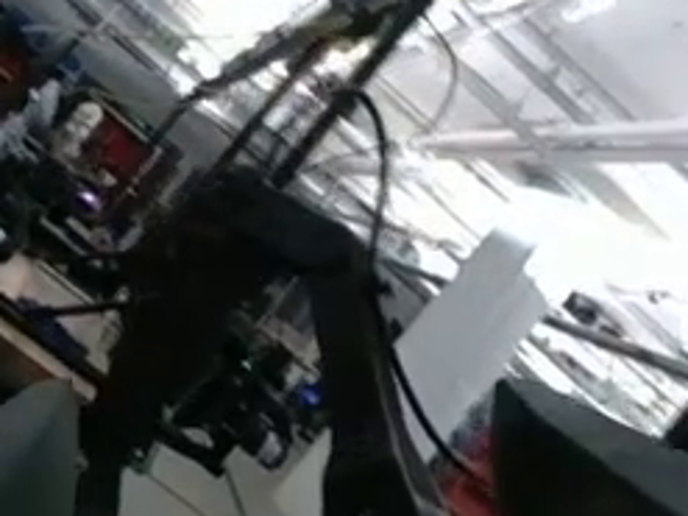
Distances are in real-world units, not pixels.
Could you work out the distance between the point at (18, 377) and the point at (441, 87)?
The straight-line distance between the point at (18, 377) and the point at (441, 87) is 13.3ft.
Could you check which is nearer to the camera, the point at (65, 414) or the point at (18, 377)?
Comparing the point at (65, 414) and the point at (18, 377), the smaller distance from the camera belongs to the point at (65, 414).
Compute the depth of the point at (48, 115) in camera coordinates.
The scene depth at the point at (48, 115) is 9.5ft.
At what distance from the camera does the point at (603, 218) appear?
From the viewpoint of this photo, the point at (603, 218) is 17.2ft away.
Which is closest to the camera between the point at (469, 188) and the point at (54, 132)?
Looking at the point at (469, 188) and the point at (54, 132), what sits nearer the lens is the point at (54, 132).
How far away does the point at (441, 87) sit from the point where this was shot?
Seen from the camera, the point at (441, 87) lies at a depth of 17.3ft.
